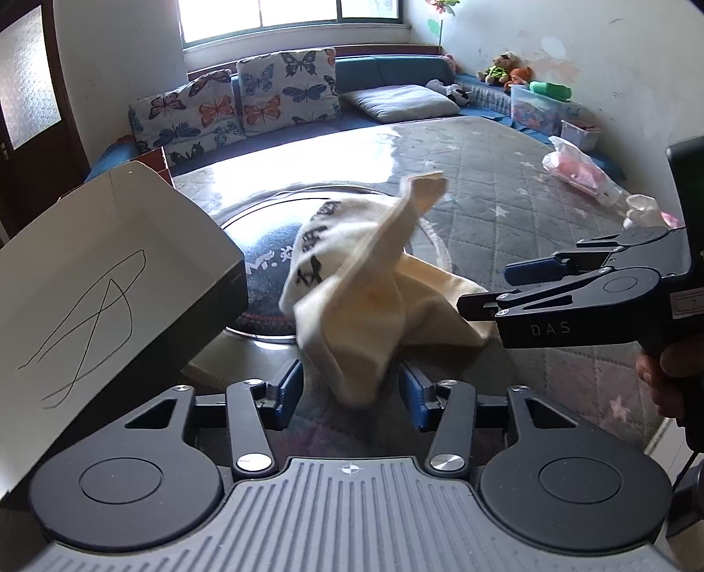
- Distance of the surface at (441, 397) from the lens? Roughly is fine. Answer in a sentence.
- The camera's distance to the surface at (441, 397) comes out to 10 cm.
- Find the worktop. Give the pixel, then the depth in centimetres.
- (528, 185), 43 cm
